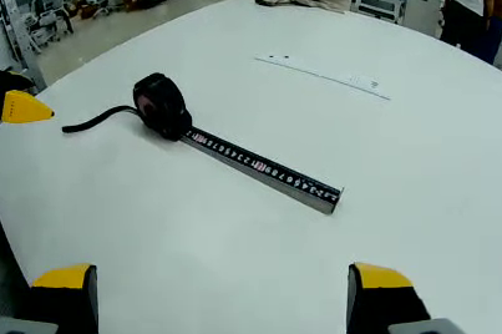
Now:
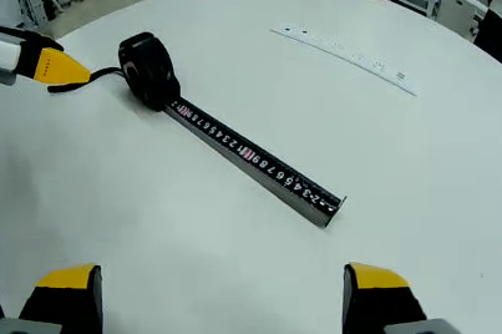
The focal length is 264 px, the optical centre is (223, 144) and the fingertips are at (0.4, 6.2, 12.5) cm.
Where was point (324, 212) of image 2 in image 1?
[329, 202]
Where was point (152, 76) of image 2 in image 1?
[169, 111]
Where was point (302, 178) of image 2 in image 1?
[307, 179]
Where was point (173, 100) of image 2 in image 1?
[188, 130]
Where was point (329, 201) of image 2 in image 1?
[332, 193]
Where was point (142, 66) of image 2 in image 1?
[160, 104]
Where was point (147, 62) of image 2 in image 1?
[164, 100]
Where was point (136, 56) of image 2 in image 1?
[153, 95]
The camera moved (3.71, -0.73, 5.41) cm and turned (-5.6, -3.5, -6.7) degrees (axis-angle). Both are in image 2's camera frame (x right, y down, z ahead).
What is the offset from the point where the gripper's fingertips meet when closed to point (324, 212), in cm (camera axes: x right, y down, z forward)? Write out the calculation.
Match in image 1: (329, 202)
Lens distortion: small
With the camera's turn undone = (329, 202) rotated by (5.6, 3.5, 6.7) degrees = (340, 190)
Shift in y = 190 − 212 = -22 px
Pixels from centre = 190 − 144 = 46 px
Depth = (focal length × move down − pixels from centre × move ahead) / shift = (264 × (-0.73) − 46 × 5.41) / (-22) = (-192.72 − 248.86) / (-22) = -441.58 / (-22) = 20.1 cm
Right of the camera ≈ 8.3 cm
Down from the camera ≈ 5.6 cm
Offset = (right, down, depth) − fingertips = (8.3, 5.6, 20.1) − (0.4, 6.2, 12.5) = (7.9, -0.6, 7.6) cm
Is that point where the fingertips would close? no
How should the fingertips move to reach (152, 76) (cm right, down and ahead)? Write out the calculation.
Match in image 1: (169, 111)
Lens distortion: small
With the camera's turn undone = (169, 111) rotated by (5.6, 3.5, 6.7) degrees = (191, 80)
Shift in x = 191 − 152 = 39 px
Pixels from centre = 191 − 223 = -32 px
Depth = (focal length × move right − pixels from centre × move ahead) / shift = (264 × 3.71 − (-32) × 5.41) / 39 = (979.44 − (-173.12)) / 39 = 1152.56 / 39 = 29.6 cm
Right of the camera ≈ -8.4 cm
Down from the camera ≈ -8.0 cm
Offset = (right, down, depth) − fingertips = (-8.4, -8.0, 29.6) − (0.4, 6.2, 12.5) = (-8.8, -14.2, 17.1) cm
Is that point where the fingertips would close? no
